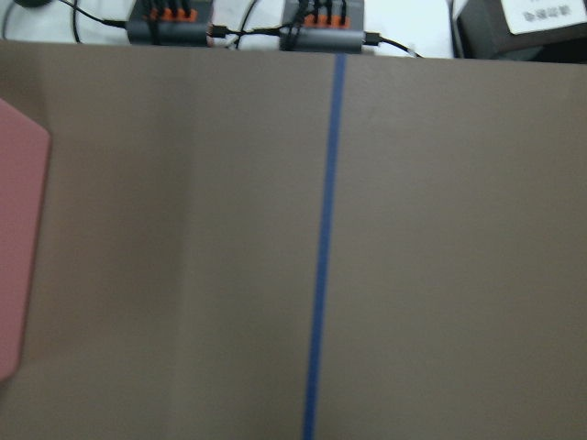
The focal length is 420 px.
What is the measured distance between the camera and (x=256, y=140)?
386 mm

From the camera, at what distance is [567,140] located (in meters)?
0.378

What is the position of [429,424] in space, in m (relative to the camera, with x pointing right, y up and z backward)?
(0.114, -0.174, -0.357)

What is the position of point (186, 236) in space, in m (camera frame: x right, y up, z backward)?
(-0.096, -0.016, -0.378)

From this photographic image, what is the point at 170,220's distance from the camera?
380 mm

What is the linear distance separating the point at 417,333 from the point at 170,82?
317 mm

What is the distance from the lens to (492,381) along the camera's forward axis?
0.359m

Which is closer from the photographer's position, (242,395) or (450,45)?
(242,395)

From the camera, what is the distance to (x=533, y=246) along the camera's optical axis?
1.211 feet

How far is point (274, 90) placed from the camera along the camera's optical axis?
1.281 feet

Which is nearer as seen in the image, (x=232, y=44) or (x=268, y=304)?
(x=268, y=304)

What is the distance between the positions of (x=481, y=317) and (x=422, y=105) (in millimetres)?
194

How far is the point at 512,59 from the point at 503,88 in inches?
3.76

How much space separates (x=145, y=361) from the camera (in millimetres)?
368

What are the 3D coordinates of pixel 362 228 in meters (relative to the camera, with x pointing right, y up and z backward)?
(0.060, -0.009, -0.375)

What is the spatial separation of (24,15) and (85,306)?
1.282 ft

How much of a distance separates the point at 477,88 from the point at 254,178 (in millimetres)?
218

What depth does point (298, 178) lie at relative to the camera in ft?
1.250

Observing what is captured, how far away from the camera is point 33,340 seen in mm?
372

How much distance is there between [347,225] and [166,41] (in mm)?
305
